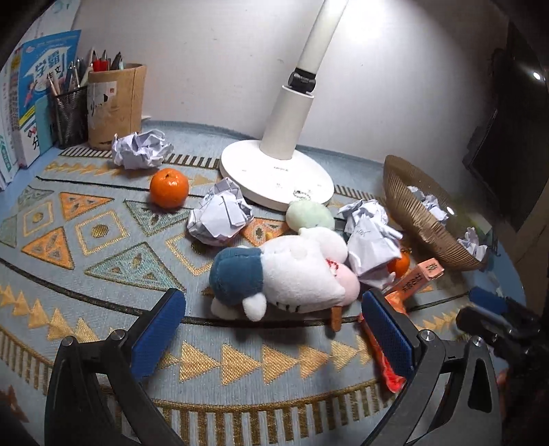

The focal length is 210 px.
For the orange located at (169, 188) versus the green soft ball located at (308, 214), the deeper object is the green soft ball.
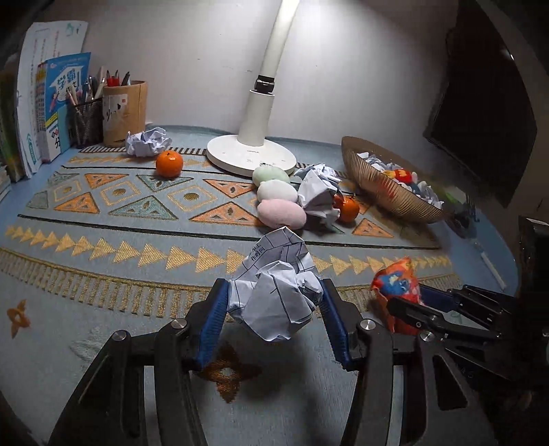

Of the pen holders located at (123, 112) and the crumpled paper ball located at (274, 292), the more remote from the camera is the pen holders.
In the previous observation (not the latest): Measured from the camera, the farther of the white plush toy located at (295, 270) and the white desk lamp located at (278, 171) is the white desk lamp.
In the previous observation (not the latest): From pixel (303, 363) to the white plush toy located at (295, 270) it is seven centimetres.
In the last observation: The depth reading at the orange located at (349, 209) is twenty-six centimetres.
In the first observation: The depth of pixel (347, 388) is eleven centimetres.
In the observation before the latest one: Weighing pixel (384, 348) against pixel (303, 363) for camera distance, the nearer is pixel (384, 348).
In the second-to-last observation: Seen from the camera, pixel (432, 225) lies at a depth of twenty centimetres.
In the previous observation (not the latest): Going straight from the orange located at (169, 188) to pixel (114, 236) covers seven centimetres.
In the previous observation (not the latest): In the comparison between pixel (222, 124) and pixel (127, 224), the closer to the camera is pixel (127, 224).
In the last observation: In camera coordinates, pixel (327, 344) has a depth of fourteen centimetres.
